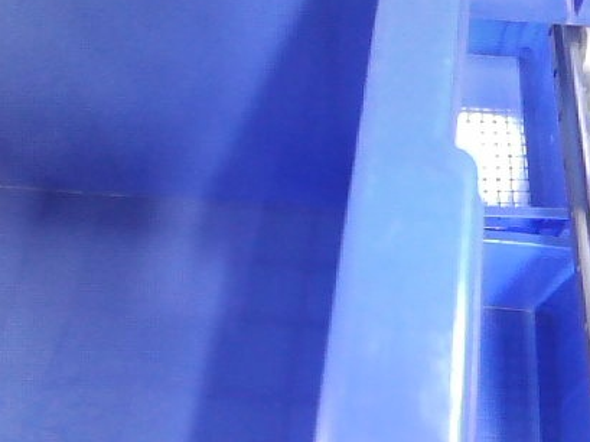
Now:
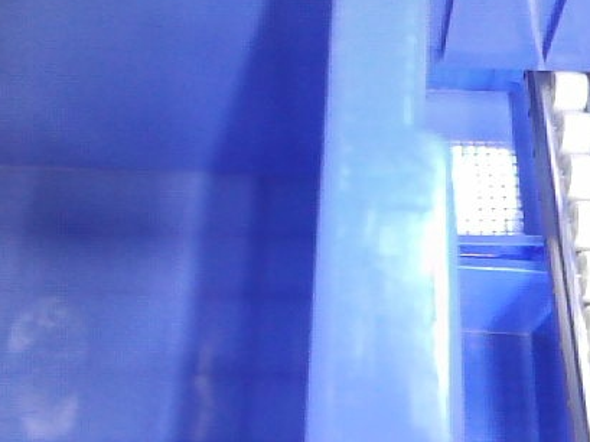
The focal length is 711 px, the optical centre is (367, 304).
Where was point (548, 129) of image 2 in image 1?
[577, 90]
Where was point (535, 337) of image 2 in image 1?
[539, 313]
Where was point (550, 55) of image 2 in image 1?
[582, 8]
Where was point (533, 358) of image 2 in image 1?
[535, 335]
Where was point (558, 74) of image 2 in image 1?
out of view
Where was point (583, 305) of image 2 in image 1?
out of view
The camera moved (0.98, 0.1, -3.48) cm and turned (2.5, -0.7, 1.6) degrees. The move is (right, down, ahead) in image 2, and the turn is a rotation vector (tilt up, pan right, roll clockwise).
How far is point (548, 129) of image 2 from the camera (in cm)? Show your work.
Match in image 1: (577, 90)
Lens distortion: small
With the camera's turn undone = (577, 90) rotated by (-2.5, 0.7, -1.6) degrees = (578, 117)
Shift in x = 578 - 548 = 30 px
Pixels from centre = 578 - 367 = 211 px
Depth = (focal length × move right - pixels from centre × move ahead) / shift = (711 × 0.98 - 211 × (-3.48)) / 30 = (696.78 - (-734.28)) / 30 = 1431.06 / 30 = 47.7 cm
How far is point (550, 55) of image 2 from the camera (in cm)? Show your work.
Match in image 1: (582, 8)
Lens distortion: small
With the camera's turn undone = (582, 8) rotated by (-2.5, 0.7, -1.6) degrees = (580, 37)
Shift in x = 580 - 550 = 30 px
Pixels from centre = 580 - 367 = 213 px
Depth = (focal length × move right - pixels from centre × move ahead) / shift = (711 × 0.98 - 213 × (-3.48)) / 30 = (696.78 - (-741.24)) / 30 = 1438.02 / 30 = 47.9 cm
